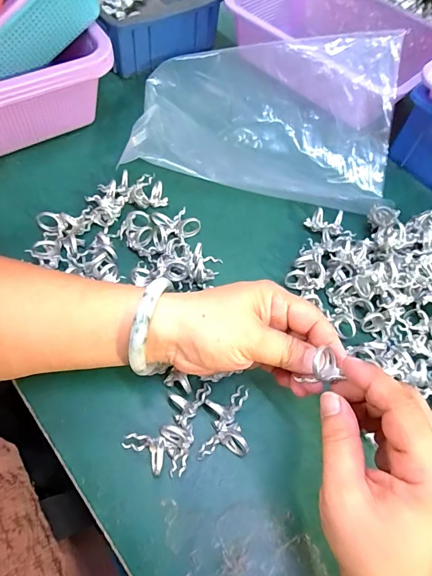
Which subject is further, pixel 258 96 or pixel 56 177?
pixel 258 96

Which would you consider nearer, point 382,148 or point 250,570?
point 250,570

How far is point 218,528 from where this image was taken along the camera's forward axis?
25.4cm

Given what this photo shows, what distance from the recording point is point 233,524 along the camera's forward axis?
0.257 m

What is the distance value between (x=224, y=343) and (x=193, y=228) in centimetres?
17.8

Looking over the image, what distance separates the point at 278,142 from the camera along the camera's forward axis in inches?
17.14

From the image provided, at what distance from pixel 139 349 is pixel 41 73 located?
10.85 inches

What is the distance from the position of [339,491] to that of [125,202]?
0.313 metres

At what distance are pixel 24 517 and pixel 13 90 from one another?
33.4 cm

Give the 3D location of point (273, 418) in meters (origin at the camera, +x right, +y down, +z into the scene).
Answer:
(0.045, 0.103, 0.293)

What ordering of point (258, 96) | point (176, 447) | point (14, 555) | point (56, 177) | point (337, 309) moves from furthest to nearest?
point (258, 96)
point (56, 177)
point (337, 309)
point (176, 447)
point (14, 555)

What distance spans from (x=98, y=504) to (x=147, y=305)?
0.145m

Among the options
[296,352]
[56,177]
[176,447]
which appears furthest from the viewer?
[56,177]

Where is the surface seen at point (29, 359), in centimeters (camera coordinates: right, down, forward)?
(-13.0, 5.0, 25.7)

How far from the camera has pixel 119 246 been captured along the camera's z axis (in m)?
0.359

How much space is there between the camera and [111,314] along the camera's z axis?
0.242 metres

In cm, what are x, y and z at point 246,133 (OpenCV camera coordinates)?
(3.6, -18.3, 43.8)

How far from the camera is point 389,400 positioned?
193 mm

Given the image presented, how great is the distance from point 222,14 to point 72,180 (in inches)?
13.75

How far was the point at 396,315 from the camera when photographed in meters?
0.325

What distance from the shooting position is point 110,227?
35.9 centimetres

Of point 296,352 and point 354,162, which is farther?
point 354,162

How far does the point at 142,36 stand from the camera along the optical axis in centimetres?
44.8
